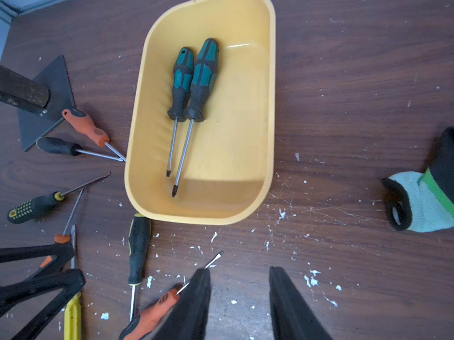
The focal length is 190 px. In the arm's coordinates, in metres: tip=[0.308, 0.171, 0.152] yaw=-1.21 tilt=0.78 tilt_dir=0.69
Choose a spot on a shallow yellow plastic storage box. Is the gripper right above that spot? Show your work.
Shallow yellow plastic storage box: pixel (227, 174)
Going straight down, the gripper lands at: (272, 250)
Gap right in the image ≈ -0.054 m
Gap up in the image ≈ 0.088 m
Image right, in the arm's axes = (cos(yaw), sin(yaw)) = (cos(-1.21), sin(-1.21)) = (0.353, -0.936)
Image up, in the arm's axes = (-sin(yaw), cos(yaw)) = (0.936, 0.353)
Move = gap right · image right + gap up · image up = -0.054 · (0.353, -0.936) + 0.088 · (0.936, 0.353) = (0.063, 0.082) m
Target = tip + move = (0.308, 0.171) + (0.063, 0.082) = (0.371, 0.253) m
Distance to move = √(0.063² + 0.082²) = 0.103 m
Lined up (within 0.02 m)? 0.103 ≥ 0.02, so no
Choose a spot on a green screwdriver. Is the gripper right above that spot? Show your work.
Green screwdriver: pixel (183, 67)
Going straight down, the gripper lands at: (272, 250)
Gap right in the image ≈ -0.105 m
Gap up in the image ≈ 0.221 m
Image right, in the arm's axes = (cos(yaw), sin(yaw)) = (cos(-1.21), sin(-1.21)) = (0.353, -0.936)
Image up, in the arm's axes = (-sin(yaw), cos(yaw)) = (0.936, 0.353)
Move = gap right · image right + gap up · image up = -0.105 · (0.353, -0.936) + 0.221 · (0.936, 0.353) = (0.170, 0.176) m
Target = tip + move = (0.308, 0.171) + (0.170, 0.176) = (0.478, 0.347) m
Distance to move = √(0.170² + 0.176²) = 0.245 m
Lined up (within 0.02 m)? 0.245 ≥ 0.02, so no
